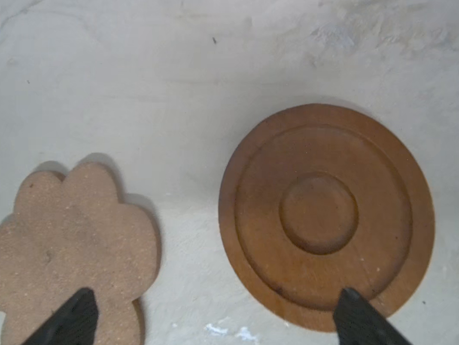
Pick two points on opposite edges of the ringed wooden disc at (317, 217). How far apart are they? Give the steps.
True size ≈ 10.9 cm
Edge pixels: (223, 243), (428, 187)
Size in the image = √((428 − 223)² + (243 − 187)²) = 213 px
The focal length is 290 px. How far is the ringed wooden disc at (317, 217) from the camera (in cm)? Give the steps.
Depth = focal length × true size ÷ size in the image = 290 × 10.9 ÷ 213 = 14.8 cm
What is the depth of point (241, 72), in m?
0.19
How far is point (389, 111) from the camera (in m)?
0.17
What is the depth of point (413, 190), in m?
0.15
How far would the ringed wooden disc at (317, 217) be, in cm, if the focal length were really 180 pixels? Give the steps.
Depth = focal length × true size ÷ size in the image = 180 × 10.9 ÷ 213 = 9.2 cm
